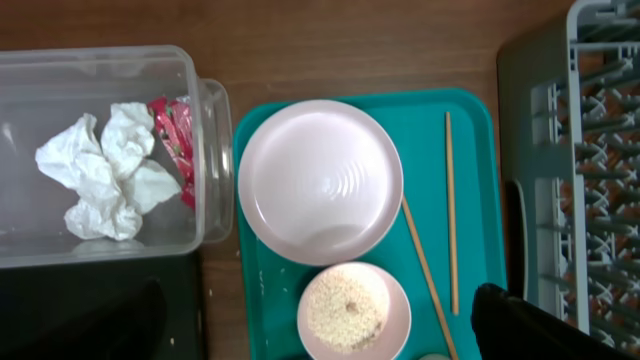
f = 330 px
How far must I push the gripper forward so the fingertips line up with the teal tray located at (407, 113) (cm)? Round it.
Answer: 32
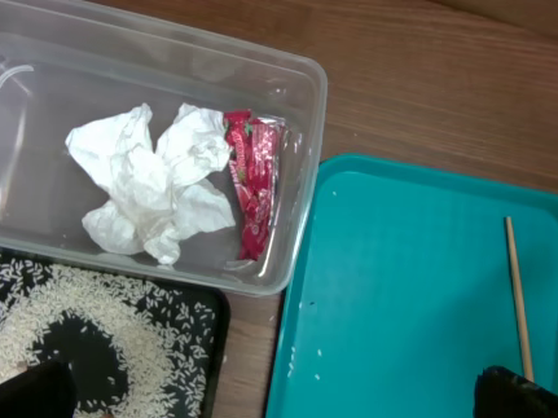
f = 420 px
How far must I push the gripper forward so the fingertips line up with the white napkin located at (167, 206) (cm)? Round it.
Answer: 27
